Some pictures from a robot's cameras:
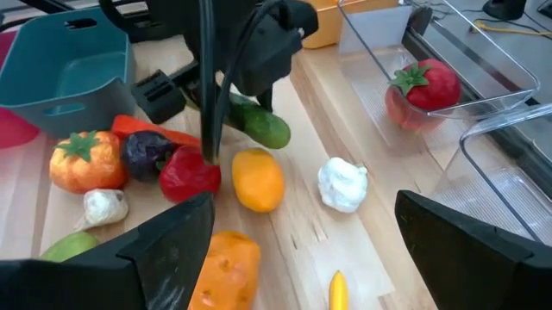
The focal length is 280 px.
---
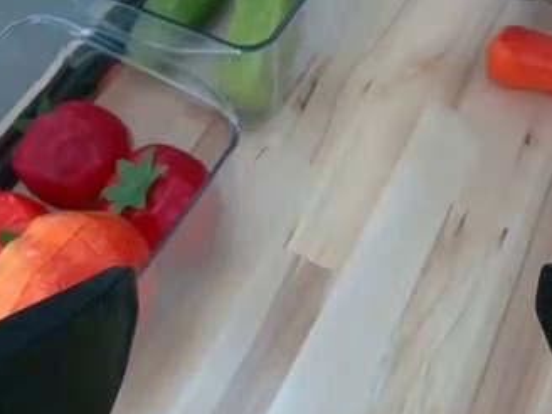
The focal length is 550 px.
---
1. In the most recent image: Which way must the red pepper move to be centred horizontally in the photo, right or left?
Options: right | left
left
